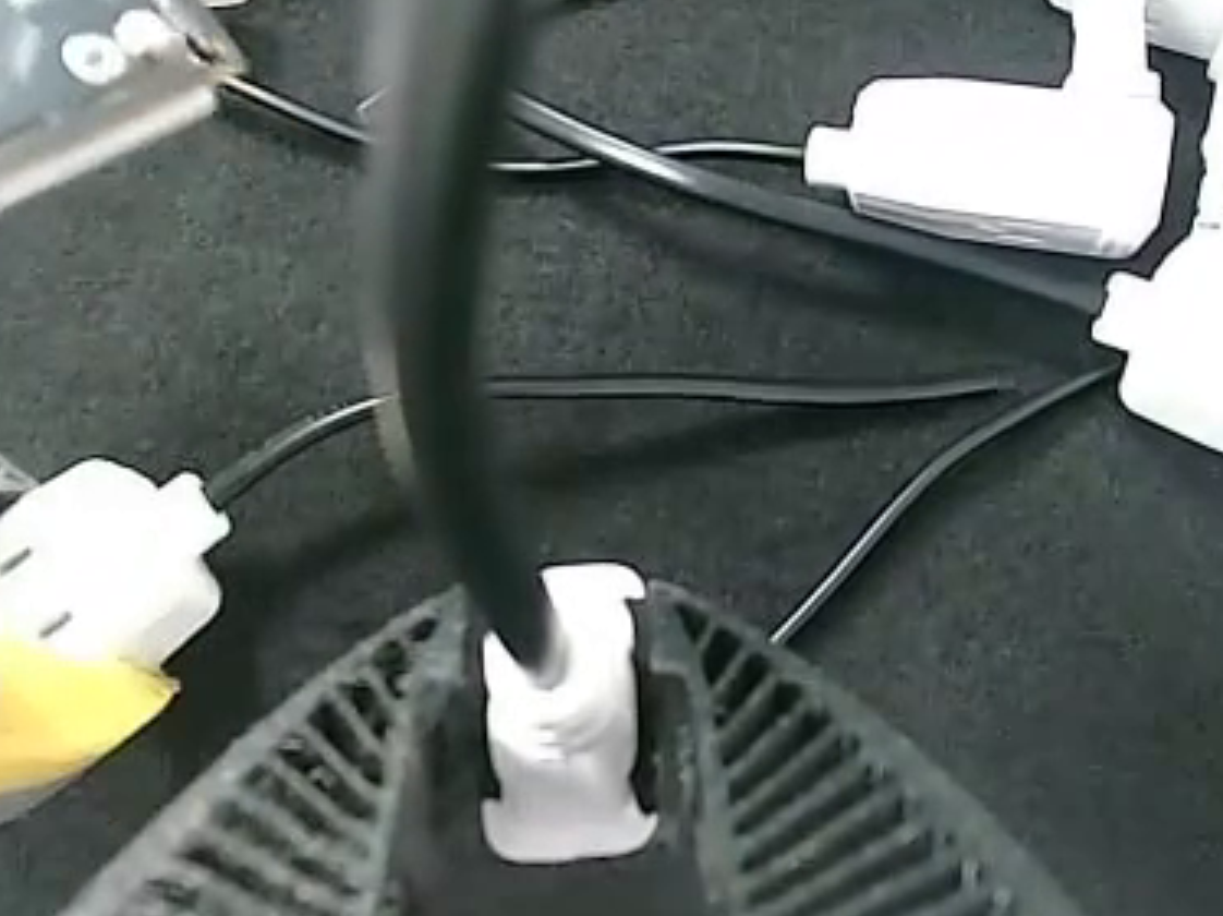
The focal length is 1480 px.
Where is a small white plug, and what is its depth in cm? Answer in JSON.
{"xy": [557, 731], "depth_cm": 12.3}
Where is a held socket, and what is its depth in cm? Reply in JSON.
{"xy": [47, 580], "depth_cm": 21.3}
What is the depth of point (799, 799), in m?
0.103
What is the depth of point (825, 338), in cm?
24.8
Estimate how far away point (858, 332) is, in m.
0.248
